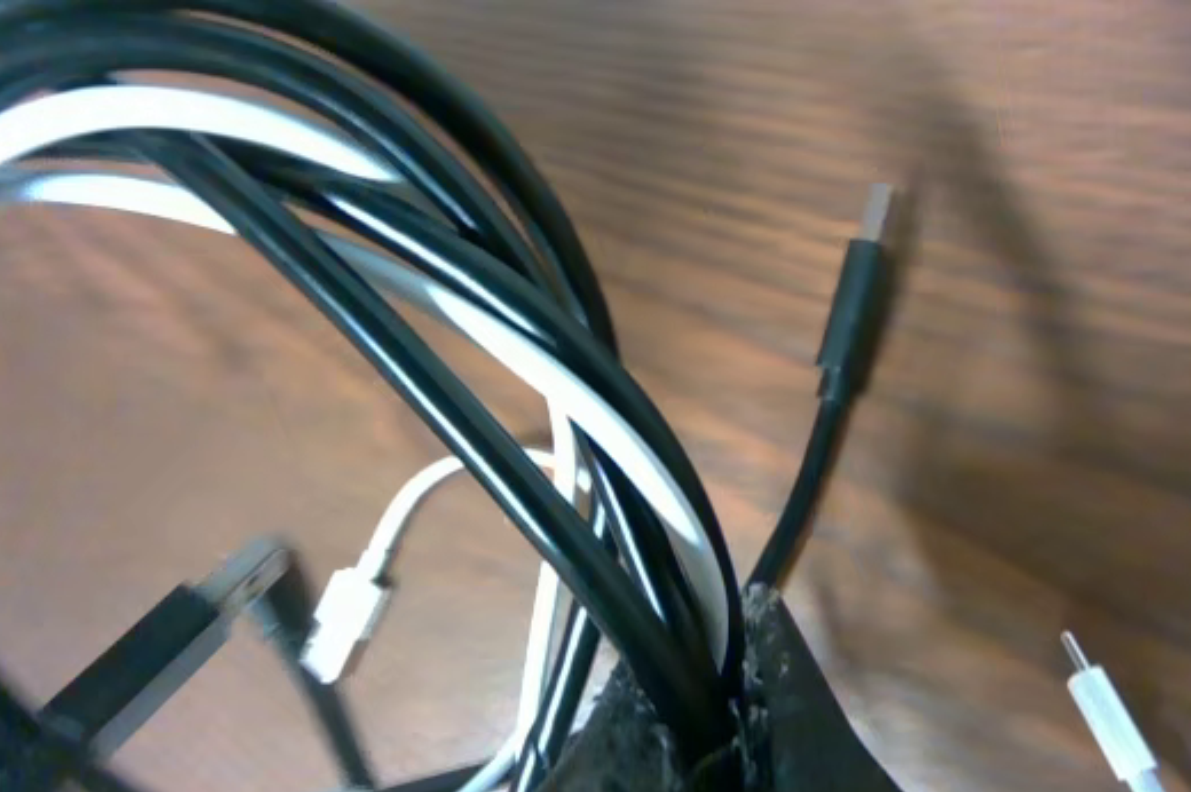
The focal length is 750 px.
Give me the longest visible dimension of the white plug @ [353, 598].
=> approximately 1.1 inches
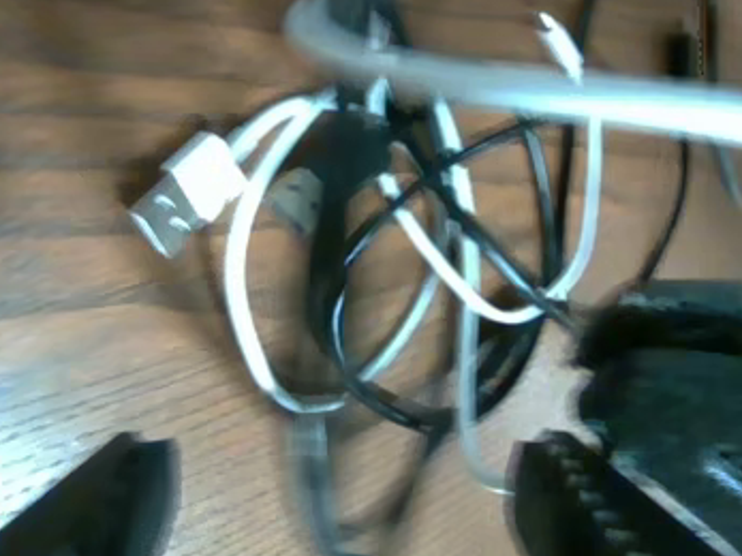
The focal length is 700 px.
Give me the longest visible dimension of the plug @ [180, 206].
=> approximately 1.0 inches
